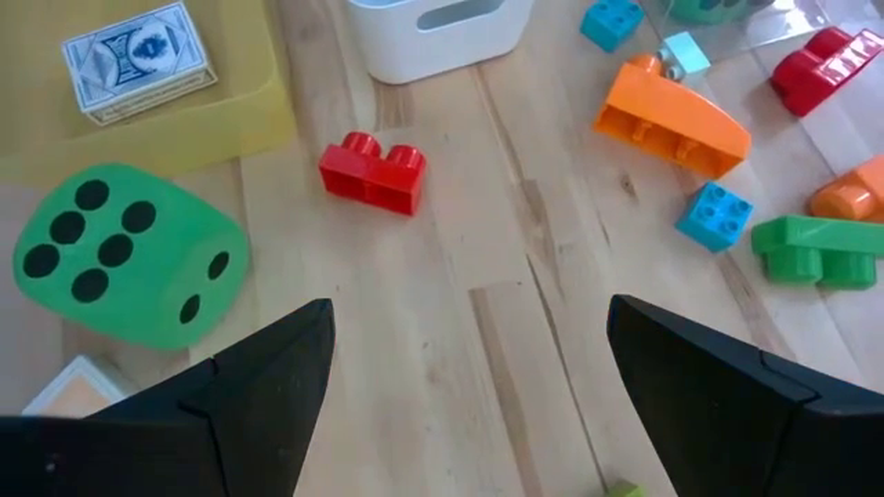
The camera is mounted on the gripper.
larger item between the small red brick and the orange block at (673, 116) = orange block
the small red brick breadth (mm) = 38
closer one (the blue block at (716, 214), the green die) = green die
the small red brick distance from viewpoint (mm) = 278
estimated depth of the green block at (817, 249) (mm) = 266
